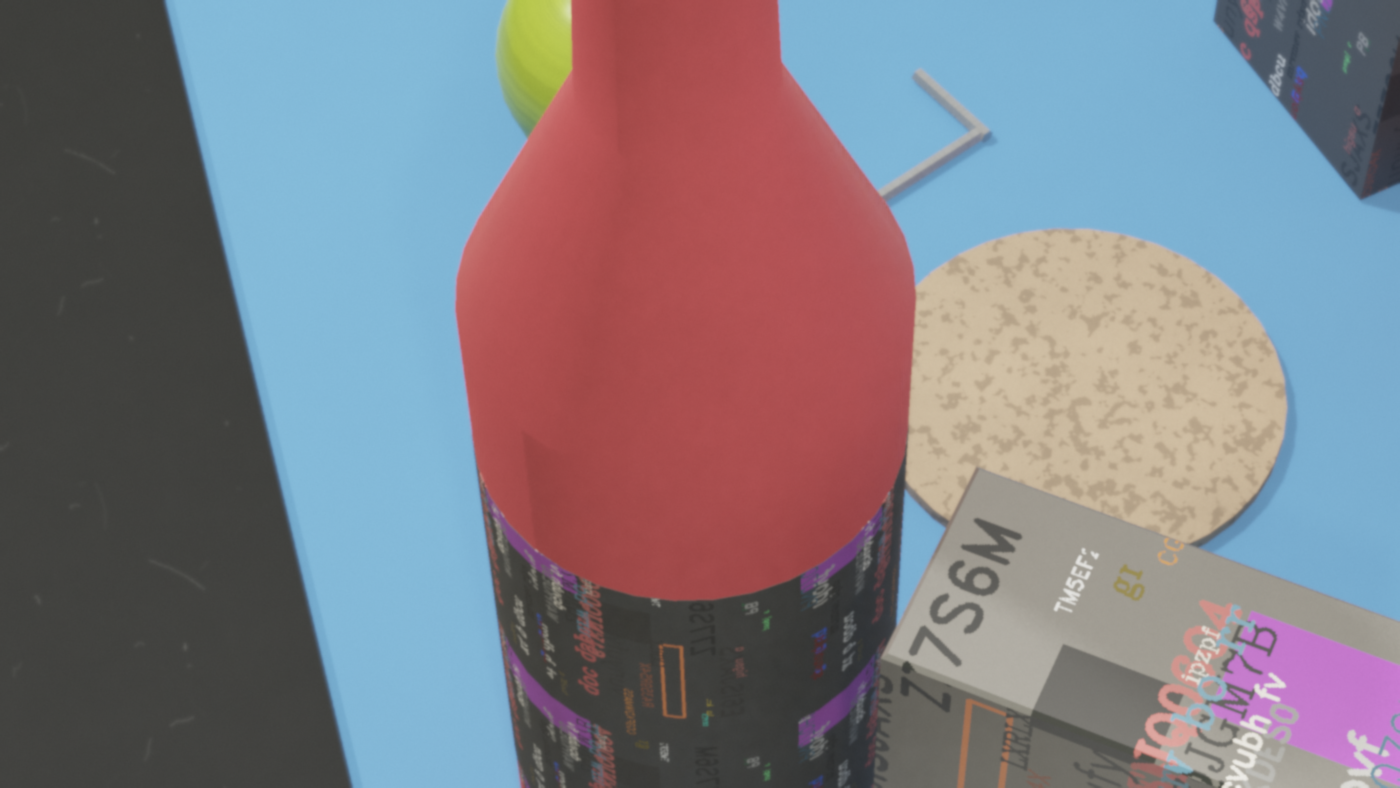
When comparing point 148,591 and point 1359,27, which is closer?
point 1359,27

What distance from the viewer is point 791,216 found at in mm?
476

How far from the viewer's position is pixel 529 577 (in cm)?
53.9

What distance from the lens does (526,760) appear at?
0.61m

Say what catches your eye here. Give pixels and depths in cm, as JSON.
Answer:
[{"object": "coaster", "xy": [1093, 382], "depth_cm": 72.5}]

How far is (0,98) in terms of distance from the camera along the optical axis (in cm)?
183.0

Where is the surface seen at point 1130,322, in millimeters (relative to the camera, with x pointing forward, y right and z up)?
(735, 101, 17)

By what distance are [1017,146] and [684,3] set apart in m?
0.34

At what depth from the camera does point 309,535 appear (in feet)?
2.33

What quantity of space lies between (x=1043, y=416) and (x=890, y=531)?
181 mm

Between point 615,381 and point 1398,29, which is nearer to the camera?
point 615,381

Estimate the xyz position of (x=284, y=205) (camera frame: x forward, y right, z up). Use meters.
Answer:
(0.766, -0.102, 0.046)

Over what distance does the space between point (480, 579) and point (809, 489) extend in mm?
210

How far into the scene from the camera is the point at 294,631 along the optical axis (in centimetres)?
161.5

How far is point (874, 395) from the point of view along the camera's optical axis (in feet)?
1.64

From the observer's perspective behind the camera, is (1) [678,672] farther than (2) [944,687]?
Yes

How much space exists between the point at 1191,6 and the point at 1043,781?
1.180 ft

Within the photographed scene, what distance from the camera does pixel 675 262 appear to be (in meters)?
0.47
